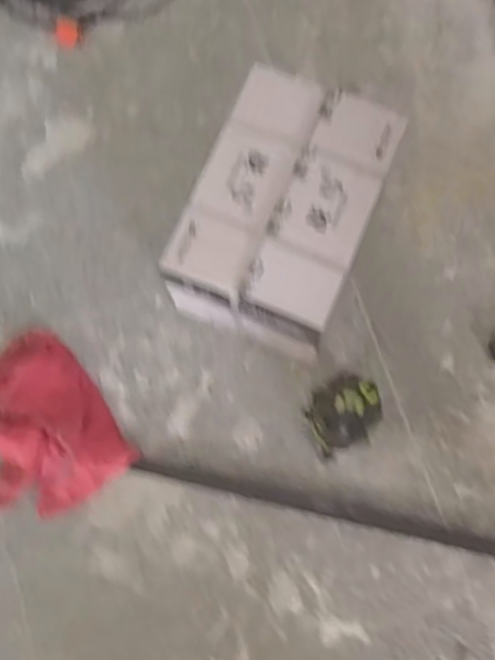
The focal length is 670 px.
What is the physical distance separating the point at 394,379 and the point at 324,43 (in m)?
0.65

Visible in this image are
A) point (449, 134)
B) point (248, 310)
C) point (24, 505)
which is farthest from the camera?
point (449, 134)

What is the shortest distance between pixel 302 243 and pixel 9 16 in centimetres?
77.5

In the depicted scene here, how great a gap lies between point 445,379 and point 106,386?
55.8cm

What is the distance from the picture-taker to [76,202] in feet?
3.96

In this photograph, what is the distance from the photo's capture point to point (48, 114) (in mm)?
1244

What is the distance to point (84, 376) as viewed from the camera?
110.8cm

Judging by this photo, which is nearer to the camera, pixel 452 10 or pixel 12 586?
pixel 12 586

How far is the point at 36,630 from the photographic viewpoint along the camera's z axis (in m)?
1.03

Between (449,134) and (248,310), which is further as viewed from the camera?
(449,134)

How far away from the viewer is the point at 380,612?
3.278 feet

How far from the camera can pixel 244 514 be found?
1.05 metres

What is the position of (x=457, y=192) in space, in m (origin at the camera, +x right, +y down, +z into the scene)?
(0.379, -0.246, 1.211)

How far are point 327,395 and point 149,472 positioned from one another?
0.32m

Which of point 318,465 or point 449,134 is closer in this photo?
point 318,465

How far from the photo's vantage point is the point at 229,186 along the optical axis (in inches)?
39.08

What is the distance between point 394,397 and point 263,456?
0.24m

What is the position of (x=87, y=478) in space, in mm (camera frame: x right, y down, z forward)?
(-250, 234, 1058)

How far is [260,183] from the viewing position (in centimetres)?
98.7

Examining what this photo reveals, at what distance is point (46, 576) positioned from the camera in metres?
1.05

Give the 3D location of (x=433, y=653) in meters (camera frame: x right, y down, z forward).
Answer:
(0.283, 0.491, 0.982)

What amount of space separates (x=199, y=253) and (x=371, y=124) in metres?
0.32

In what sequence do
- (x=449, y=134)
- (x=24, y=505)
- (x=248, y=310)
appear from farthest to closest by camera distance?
(x=449, y=134)
(x=24, y=505)
(x=248, y=310)
